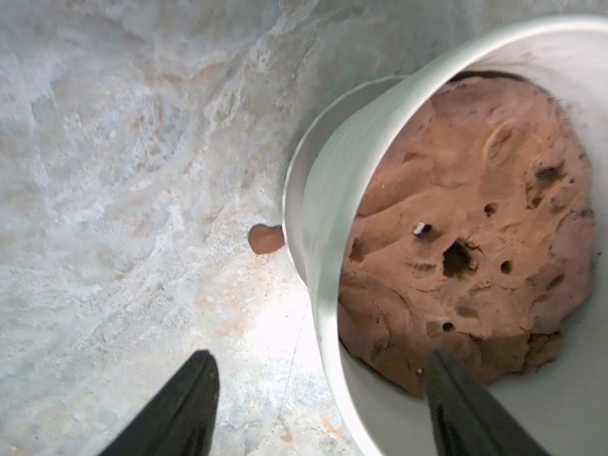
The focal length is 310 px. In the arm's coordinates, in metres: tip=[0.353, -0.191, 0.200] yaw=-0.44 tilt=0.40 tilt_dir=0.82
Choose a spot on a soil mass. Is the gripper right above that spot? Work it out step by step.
Soil mass: at (472, 234)
Where the gripper would land: (317, 333)
Error right in the picture ≈ 0.097 m
Error up in the picture ≈ 0.019 m
Picture right, in the arm's axes = (cos(yaw), sin(yaw)) = (cos(-0.44), sin(-0.44)) = (0.905, -0.426)
Picture up, in the arm's axes = (-sin(yaw), cos(yaw)) = (0.426, 0.905)
Move = error right · picture right + error up · picture up = 0.097 · (0.905, -0.426) + 0.019 · (0.426, 0.905) = (0.096, -0.024) m
Target = tip + move = (0.353, -0.191) + (0.096, -0.024) = (0.449, -0.215) m
Distance to move = √(0.096² + (-0.024)²) = 0.099 m
Lined up (within 0.02 m)? 0.099 ≥ 0.02, so no
